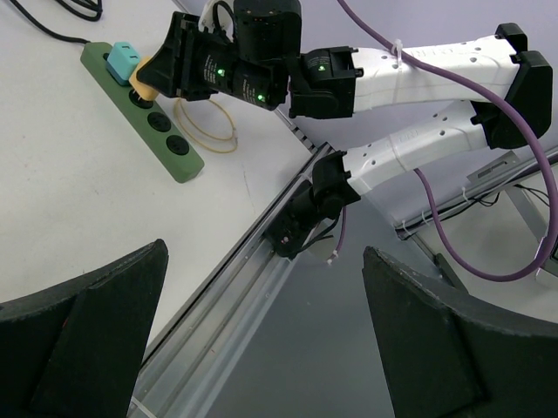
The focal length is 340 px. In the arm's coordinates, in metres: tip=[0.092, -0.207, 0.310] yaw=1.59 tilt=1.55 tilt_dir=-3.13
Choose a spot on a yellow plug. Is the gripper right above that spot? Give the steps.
Yellow plug: pixel (148, 93)
Where the gripper would land: (89, 373)
Gap right in the picture ≈ -0.056 m, ignoring height (the point only appears right of the landing spot because of the viewpoint)
Gap up in the picture ≈ 0.345 m
Picture right, in the arm's axes = (cos(yaw), sin(yaw)) = (cos(1.59), sin(1.59)) = (-0.019, 1.000)
Picture up, in the arm's axes = (-sin(yaw), cos(yaw)) = (-1.000, -0.019)
Move = gap right * picture right + gap up * picture up = -0.056 * (-0.019, 1.000) + 0.345 * (-1.000, -0.019) = (-0.344, -0.063) m
New position = tip + move = (0.092, -0.207) + (-0.344, -0.063) = (-0.252, -0.270) m
Length of the move = sqrt((-0.344)^2 + (-0.063)^2) = 0.350 m
Lined up (within 0.02 m)? 0.350 >= 0.02, so no
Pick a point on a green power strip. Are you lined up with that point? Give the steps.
Green power strip: pixel (163, 138)
Where the gripper would land: (89, 373)
Gap right in the picture ≈ -0.011 m, ignoring height (the point only appears right of the landing spot because of the viewpoint)
Gap up in the picture ≈ 0.317 m
Picture right, in the arm's axes = (cos(yaw), sin(yaw)) = (cos(1.59), sin(1.59)) = (-0.019, 1.000)
Picture up, in the arm's axes = (-sin(yaw), cos(yaw)) = (-1.000, -0.019)
Move = gap right * picture right + gap up * picture up = -0.011 * (-0.019, 1.000) + 0.317 * (-1.000, -0.019) = (-0.317, -0.017) m
New position = tip + move = (0.092, -0.207) + (-0.317, -0.017) = (-0.225, -0.224) m
Length of the move = sqrt((-0.317)^2 + (-0.017)^2) = 0.317 m
Lined up (within 0.02 m)? 0.317 >= 0.02, so no
